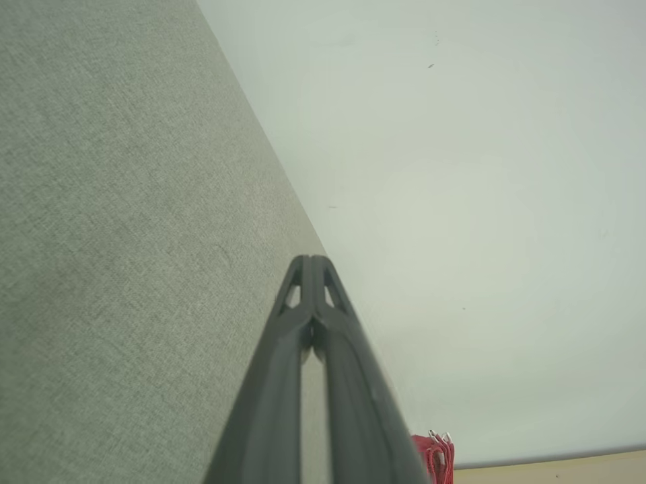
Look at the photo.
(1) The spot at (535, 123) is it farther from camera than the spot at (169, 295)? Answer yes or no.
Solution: yes
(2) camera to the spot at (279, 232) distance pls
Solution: 34.8 cm
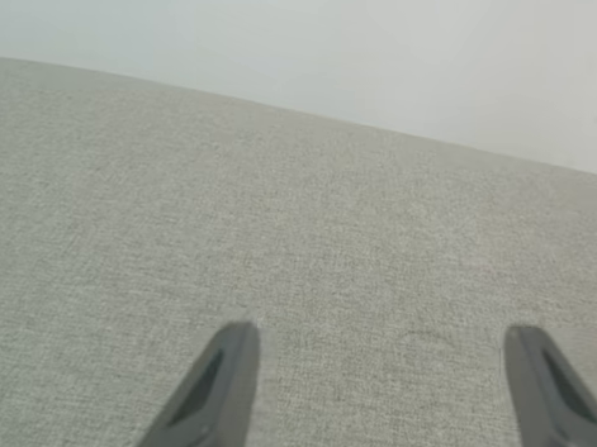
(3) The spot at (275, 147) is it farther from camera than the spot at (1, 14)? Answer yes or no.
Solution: no
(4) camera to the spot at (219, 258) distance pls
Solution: 26.5 cm
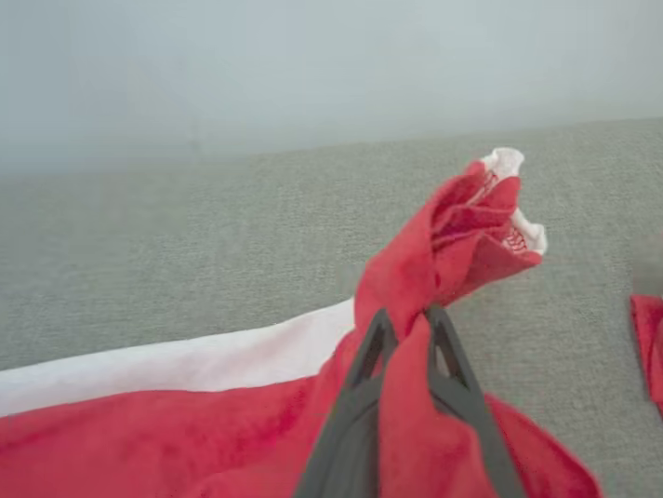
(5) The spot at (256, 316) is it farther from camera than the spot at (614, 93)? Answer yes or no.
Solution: no
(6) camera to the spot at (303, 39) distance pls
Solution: 44.4 cm
